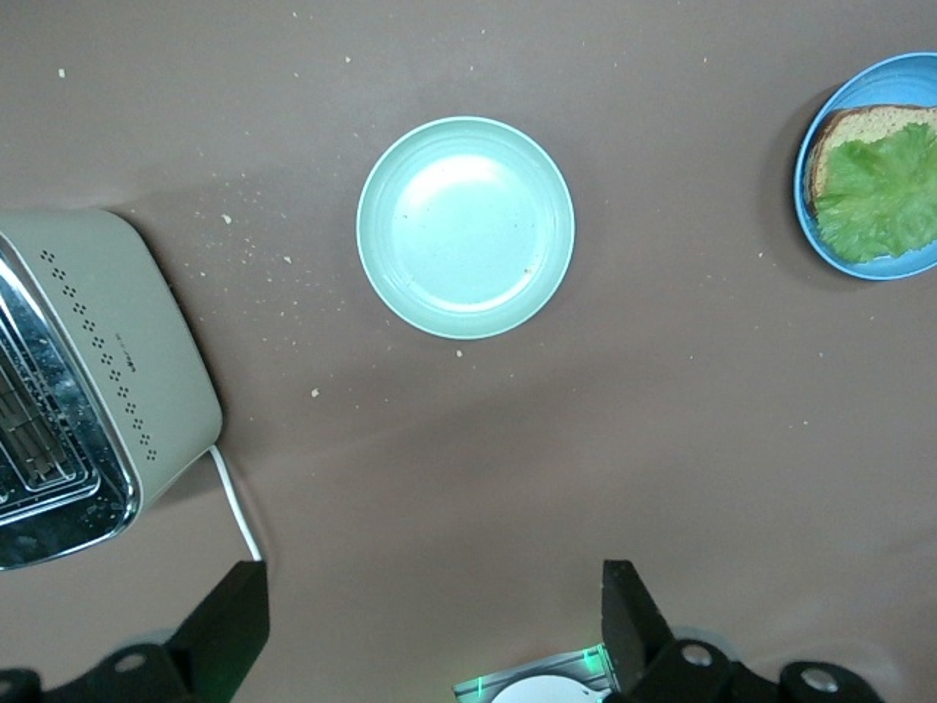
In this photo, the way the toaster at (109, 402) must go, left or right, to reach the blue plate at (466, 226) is right.
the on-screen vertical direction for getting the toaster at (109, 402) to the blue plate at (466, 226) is up
